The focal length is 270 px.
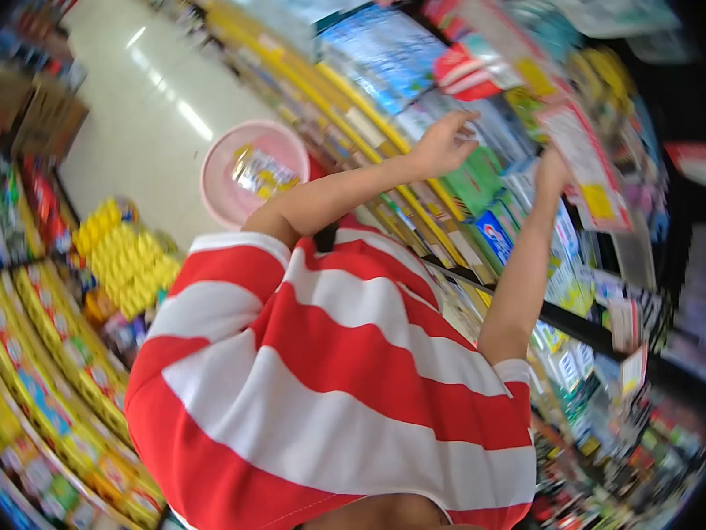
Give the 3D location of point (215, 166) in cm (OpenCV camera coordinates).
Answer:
(-44.7, -32.4, 76.4)

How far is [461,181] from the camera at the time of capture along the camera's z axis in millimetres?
453

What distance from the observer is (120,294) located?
102.6cm

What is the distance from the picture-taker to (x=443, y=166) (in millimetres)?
330

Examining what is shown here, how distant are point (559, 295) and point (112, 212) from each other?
5.675ft

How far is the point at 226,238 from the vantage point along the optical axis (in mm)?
239

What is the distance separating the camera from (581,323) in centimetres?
30.5

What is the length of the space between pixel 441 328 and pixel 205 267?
24.8 centimetres

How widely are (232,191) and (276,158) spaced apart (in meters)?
0.18

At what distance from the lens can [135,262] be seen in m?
1.00

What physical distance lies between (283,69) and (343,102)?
0.733ft

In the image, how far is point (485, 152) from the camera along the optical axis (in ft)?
1.47

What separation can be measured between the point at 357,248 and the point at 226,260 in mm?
190

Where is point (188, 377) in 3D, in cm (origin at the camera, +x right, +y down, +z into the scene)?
(-7.8, 5.4, 10.4)

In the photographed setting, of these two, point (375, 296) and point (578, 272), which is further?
point (578, 272)

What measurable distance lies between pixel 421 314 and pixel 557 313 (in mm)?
270

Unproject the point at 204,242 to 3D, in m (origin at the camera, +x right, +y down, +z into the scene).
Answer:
(-0.143, -0.022, 0.235)

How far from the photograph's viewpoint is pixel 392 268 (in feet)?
1.21

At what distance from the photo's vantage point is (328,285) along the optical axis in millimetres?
221
